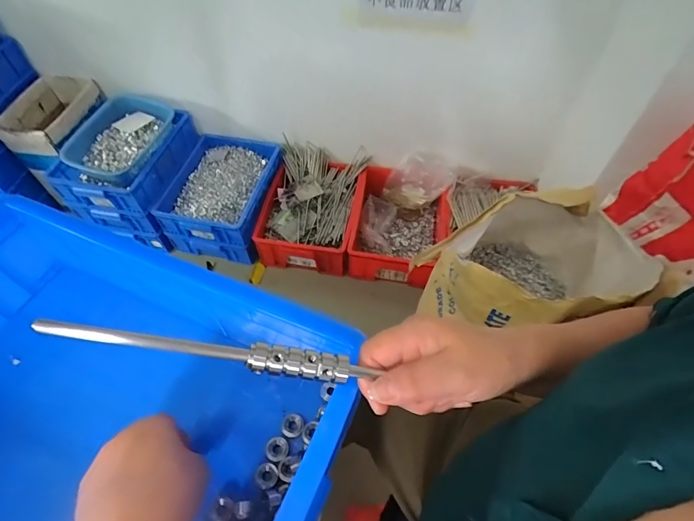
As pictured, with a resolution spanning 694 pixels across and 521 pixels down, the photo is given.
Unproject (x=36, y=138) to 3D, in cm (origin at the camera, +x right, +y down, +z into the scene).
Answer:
(-100.4, -39.6, 130.1)

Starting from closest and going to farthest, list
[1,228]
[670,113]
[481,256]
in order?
[1,228]
[670,113]
[481,256]

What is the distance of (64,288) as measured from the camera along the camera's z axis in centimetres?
46.6

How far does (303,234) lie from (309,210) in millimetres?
110

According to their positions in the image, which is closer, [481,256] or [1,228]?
[1,228]

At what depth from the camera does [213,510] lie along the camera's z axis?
0.327 metres

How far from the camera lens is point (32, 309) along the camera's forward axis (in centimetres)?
45.2

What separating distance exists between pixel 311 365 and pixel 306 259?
1.121 m

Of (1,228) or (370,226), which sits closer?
(1,228)

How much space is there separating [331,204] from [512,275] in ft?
2.269

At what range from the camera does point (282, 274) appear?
4.568ft

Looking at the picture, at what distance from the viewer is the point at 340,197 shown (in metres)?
1.470

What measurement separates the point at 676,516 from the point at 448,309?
2.509ft

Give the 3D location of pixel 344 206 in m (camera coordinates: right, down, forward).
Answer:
(-0.009, -0.193, 1.432)

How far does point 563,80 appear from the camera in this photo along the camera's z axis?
0.931 metres

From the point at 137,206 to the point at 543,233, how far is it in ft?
3.949

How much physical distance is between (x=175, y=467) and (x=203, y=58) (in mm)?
1739

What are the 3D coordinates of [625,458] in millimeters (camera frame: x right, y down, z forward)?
(122, 87, 177)

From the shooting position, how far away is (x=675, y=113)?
799mm

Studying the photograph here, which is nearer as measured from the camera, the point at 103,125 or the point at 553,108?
the point at 553,108

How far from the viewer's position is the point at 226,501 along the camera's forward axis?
330 mm

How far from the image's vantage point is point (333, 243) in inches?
51.55

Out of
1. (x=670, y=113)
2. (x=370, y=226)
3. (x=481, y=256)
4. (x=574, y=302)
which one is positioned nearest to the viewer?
(x=574, y=302)
